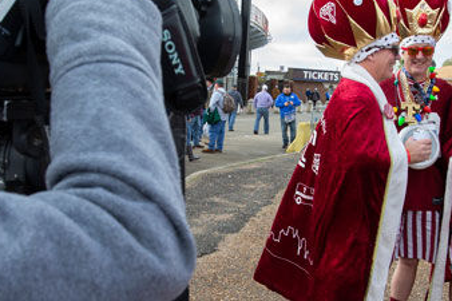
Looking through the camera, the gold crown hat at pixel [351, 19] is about 3.35 metres away.
